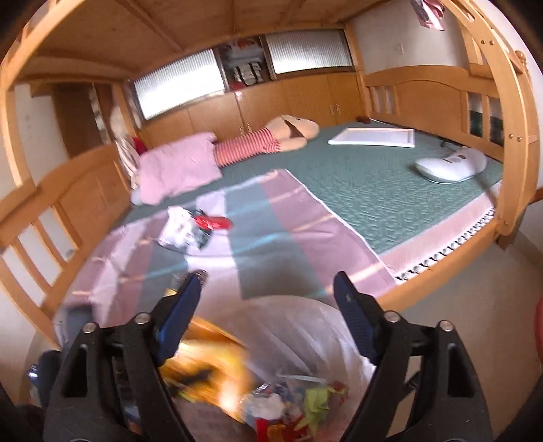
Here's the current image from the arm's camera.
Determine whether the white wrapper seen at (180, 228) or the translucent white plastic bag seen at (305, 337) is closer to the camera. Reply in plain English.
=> Going with the translucent white plastic bag.
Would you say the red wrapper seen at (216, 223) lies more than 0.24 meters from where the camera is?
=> yes
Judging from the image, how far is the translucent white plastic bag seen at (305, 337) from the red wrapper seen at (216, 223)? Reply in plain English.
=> Around 0.417 meters.
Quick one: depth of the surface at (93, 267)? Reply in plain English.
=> Looks like 0.626 meters.
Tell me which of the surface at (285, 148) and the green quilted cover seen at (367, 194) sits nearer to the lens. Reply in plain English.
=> the green quilted cover seen at (367, 194)
